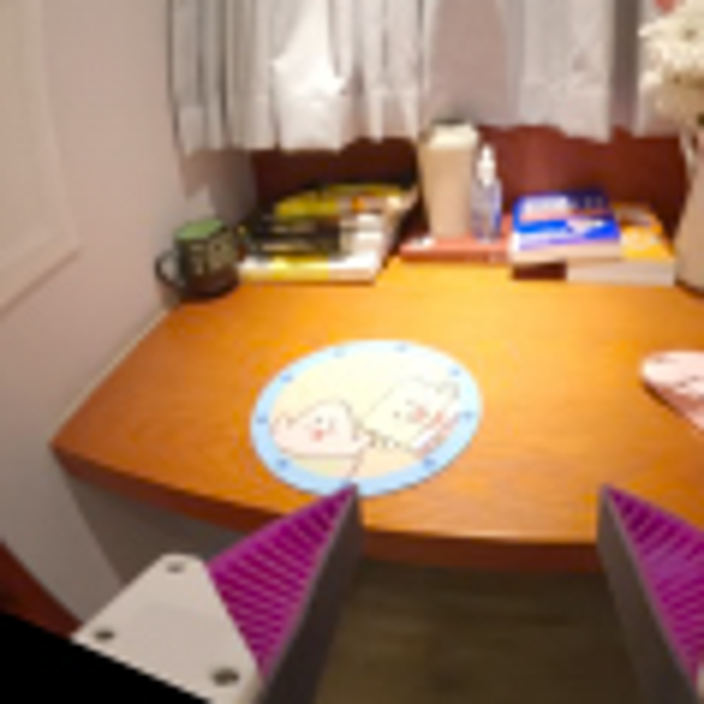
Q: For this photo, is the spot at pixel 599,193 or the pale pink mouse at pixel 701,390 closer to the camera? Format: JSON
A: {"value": "pale pink mouse at pixel 701,390"}
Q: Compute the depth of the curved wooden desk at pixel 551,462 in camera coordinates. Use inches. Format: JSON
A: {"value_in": 15.6}
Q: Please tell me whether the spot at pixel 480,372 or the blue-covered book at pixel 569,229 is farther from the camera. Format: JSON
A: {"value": "blue-covered book at pixel 569,229"}
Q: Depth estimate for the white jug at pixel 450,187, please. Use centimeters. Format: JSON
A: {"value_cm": 69.7}
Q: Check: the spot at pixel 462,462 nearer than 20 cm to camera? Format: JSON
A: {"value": false}
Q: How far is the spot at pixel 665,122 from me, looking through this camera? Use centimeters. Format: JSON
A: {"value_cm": 56.5}
